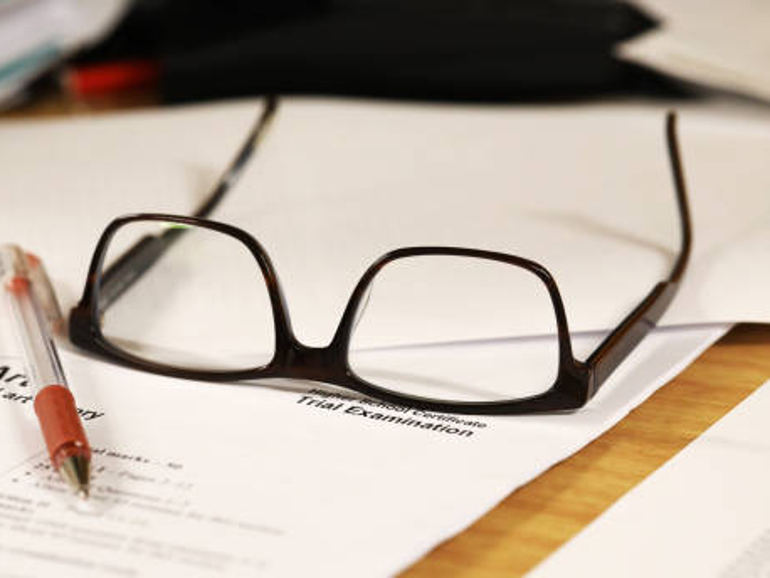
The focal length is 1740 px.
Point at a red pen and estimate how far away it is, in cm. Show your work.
Location: (46, 367)
Edge pixels: (9, 246), (83, 494)
Span in pixels = sqrt((83 - 9)^2 + (494 - 246)^2) = 259 px
True span ≈ 6.4 cm
Depth = focal length * true span / span in pixels = 1740 * 6.4 / 259 = 43.0 cm
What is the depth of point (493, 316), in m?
0.448
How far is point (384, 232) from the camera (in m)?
0.500
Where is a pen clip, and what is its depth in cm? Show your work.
Location: (44, 293)
Edge pixels: (29, 252), (59, 333)
Span in pixels = sqrt((59 - 29)^2 + (333 - 252)^2) = 86 px
True span ≈ 2.3 cm
Depth = focal length * true span / span in pixels = 1740 * 2.3 / 86 = 46.5 cm
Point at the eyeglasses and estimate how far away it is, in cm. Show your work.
Location: (377, 330)
Edge pixels: (84, 294), (644, 335)
Span in pixels = sqrt((644 - 84)^2 + (335 - 294)^2) = 561 px
True span ≈ 14.5 cm
Depth = focal length * true span / span in pixels = 1740 * 14.5 / 561 = 45.0 cm
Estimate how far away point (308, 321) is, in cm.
45.3
